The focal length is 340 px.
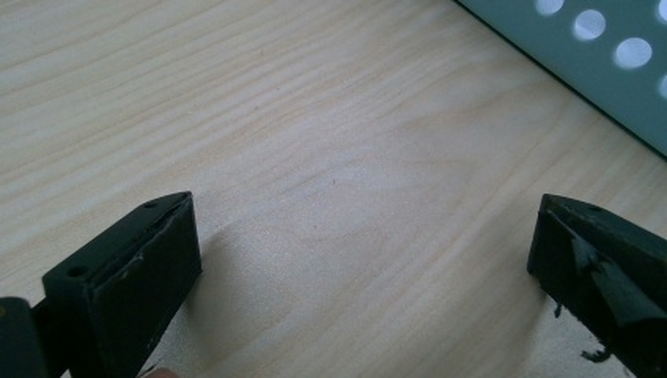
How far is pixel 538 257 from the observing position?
0.092m

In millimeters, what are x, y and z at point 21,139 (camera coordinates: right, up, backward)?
(-128, 20, -139)

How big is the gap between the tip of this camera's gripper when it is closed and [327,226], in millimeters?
22

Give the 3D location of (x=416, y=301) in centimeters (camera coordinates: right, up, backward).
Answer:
(2.9, -4.0, -12.0)

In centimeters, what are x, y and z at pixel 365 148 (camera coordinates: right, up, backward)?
(1.4, 1.7, -14.5)

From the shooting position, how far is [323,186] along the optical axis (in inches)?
5.38

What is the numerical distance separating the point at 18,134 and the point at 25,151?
0.010 metres

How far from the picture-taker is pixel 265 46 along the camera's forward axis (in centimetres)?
16.5

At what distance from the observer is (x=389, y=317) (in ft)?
0.386

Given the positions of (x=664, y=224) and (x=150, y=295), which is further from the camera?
(x=664, y=224)

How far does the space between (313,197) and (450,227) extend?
54mm

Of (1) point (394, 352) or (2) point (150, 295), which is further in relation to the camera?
(1) point (394, 352)

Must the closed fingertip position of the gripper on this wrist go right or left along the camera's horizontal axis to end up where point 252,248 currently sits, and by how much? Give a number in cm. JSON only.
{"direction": "left", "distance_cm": 3.9}

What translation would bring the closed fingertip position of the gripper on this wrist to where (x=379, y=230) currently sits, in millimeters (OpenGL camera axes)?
(8, -8, -17)

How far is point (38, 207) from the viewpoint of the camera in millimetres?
127

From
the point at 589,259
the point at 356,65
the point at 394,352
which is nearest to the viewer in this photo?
the point at 589,259

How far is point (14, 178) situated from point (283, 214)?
10.5 cm

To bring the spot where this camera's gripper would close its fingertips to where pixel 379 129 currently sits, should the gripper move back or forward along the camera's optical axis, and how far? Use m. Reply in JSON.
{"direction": "forward", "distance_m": 0.035}

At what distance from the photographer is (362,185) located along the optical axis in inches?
5.43

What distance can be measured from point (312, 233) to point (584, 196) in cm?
11.4

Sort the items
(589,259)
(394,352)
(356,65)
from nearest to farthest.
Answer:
(589,259)
(394,352)
(356,65)

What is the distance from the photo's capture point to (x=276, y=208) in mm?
132

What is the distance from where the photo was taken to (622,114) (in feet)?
0.494

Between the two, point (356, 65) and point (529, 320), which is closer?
point (529, 320)

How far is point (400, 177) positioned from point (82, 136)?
5.22 inches

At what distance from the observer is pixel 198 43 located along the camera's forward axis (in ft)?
0.540

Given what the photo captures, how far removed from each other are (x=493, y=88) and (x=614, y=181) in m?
0.065
